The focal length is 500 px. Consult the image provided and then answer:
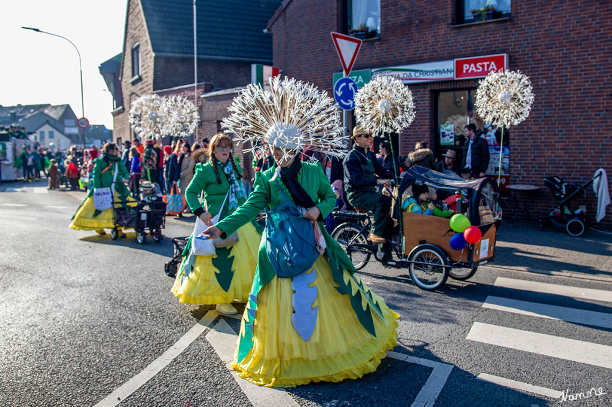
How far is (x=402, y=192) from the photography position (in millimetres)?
6711

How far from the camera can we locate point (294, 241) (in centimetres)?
395

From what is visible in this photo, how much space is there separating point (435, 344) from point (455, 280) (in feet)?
7.89

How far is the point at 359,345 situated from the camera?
3939 millimetres

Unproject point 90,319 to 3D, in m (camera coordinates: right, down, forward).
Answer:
(-2.35, 1.27, 5.51)

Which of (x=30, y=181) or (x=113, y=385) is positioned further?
(x=30, y=181)

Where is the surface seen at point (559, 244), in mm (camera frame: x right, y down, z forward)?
(4554, 743, 9070)

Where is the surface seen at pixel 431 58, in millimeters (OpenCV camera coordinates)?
(3152, -3643, 12633)

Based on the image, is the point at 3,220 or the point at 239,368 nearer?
the point at 239,368

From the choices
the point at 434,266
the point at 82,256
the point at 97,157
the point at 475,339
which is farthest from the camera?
the point at 97,157

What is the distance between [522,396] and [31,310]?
5.27 meters

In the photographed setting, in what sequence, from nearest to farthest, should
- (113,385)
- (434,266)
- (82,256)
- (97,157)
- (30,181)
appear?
(113,385) < (434,266) < (82,256) < (97,157) < (30,181)

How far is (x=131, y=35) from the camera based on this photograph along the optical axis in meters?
27.2

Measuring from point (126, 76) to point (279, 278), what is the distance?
2775cm

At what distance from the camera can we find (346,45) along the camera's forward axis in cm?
834

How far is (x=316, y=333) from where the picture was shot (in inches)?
148

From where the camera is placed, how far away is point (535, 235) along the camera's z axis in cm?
998

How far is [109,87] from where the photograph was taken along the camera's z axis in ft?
117

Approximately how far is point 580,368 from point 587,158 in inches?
308

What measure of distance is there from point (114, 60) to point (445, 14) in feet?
91.4

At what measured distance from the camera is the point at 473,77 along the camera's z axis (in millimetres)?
11961

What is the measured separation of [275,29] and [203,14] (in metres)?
9.97

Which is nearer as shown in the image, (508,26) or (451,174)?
(451,174)
